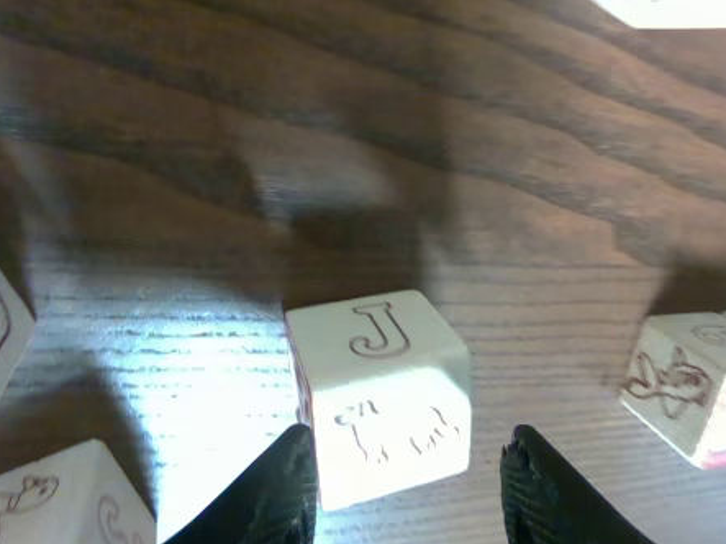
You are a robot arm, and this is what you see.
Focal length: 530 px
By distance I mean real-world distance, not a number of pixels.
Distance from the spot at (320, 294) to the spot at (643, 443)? 12.6 centimetres
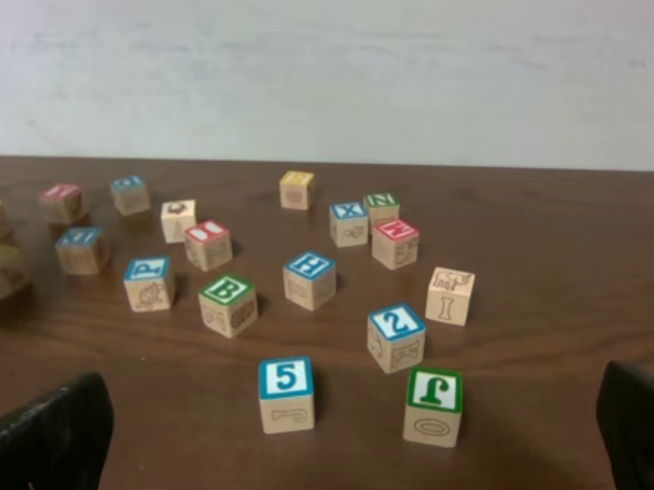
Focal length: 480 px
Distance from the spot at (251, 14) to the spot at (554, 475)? 51.8 centimetres
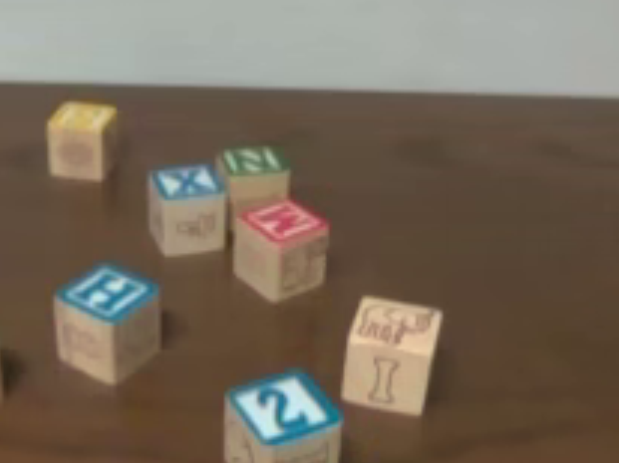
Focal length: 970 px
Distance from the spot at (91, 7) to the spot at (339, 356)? 30.6 centimetres
